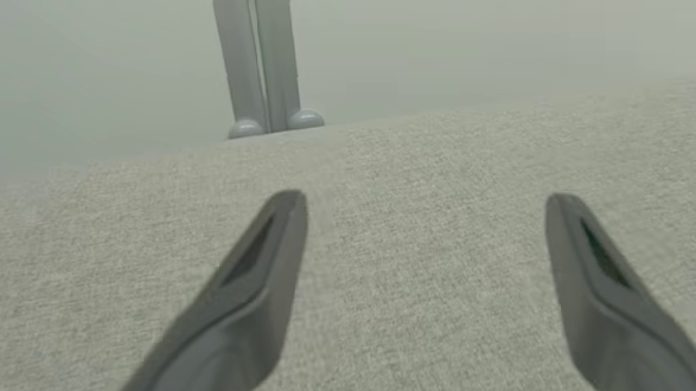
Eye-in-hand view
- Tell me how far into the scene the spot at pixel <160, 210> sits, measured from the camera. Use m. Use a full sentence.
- Measured from the camera, the spot at pixel <160, 210> is 0.266 m away.
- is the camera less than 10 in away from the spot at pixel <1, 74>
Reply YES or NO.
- NO
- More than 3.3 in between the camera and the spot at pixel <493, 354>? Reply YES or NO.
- YES
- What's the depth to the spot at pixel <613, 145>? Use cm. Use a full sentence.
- Relative to the camera, the spot at pixel <613, 145> sits at a depth of 29.4 cm.
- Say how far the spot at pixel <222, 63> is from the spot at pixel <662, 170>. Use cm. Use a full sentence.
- The spot at pixel <662, 170> lies at a distance from the spot at pixel <222, 63> of about 47.7 cm.
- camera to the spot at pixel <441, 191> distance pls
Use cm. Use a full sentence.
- From where the picture was taken, the spot at pixel <441, 191> is about 26.2 cm away.
